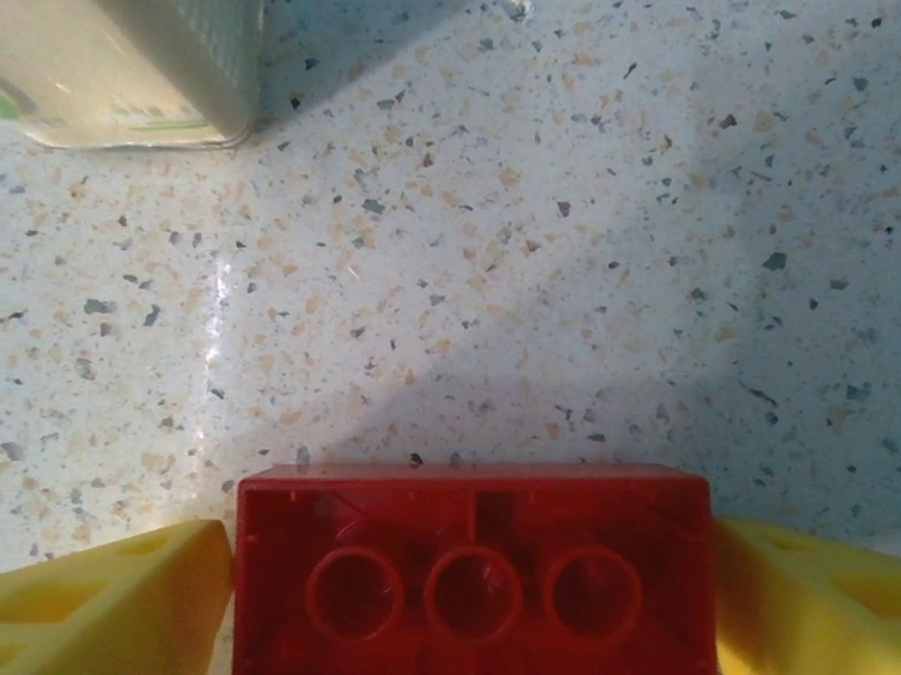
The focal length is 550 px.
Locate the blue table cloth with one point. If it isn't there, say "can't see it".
can't see it
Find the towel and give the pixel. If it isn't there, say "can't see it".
can't see it
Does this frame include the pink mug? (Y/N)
N
